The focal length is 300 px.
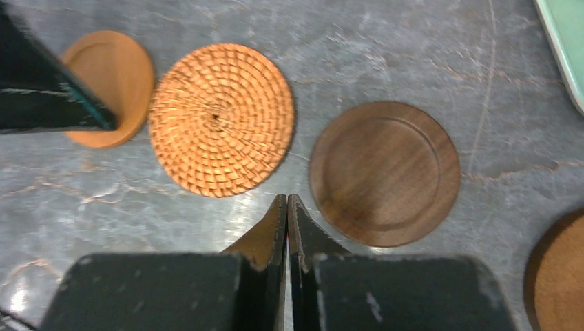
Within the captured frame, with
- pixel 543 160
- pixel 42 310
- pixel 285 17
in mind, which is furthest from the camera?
pixel 42 310

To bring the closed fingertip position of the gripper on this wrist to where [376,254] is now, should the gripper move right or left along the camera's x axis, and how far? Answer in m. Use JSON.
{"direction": "right", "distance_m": 0.055}

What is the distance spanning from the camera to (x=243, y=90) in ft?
0.668

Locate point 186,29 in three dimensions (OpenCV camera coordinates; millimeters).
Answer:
(-77, -102, 220)

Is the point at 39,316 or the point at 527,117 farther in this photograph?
the point at 39,316

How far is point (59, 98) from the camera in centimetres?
18.2

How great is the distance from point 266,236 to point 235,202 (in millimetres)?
121

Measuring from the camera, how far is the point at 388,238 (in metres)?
0.180

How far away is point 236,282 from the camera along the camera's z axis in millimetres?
32

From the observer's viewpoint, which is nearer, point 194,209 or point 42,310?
point 194,209

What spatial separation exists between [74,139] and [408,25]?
255mm

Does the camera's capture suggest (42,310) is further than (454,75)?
Yes

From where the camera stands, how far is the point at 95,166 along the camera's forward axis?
0.758 feet

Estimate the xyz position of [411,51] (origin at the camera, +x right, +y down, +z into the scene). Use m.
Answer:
(0.077, -0.073, 0.188)

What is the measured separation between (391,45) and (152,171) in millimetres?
189

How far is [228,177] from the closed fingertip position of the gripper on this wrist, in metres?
0.068

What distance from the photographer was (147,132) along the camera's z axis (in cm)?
22.3

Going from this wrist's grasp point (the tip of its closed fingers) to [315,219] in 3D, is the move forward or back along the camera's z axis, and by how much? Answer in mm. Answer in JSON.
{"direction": "forward", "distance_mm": 46}

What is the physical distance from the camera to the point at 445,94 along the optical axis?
0.183m

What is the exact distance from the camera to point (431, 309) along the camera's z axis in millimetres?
30

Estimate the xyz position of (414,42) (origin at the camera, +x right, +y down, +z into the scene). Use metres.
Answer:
(0.079, -0.079, 0.188)

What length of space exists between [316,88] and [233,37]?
2.82 inches

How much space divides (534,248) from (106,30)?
0.332m

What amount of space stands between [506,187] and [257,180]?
0.497 feet

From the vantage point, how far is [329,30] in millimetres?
199

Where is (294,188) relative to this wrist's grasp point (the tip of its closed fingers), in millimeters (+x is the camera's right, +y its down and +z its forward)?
(4, -2, 50)

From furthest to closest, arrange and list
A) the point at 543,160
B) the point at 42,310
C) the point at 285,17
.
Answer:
the point at 42,310 → the point at 285,17 → the point at 543,160
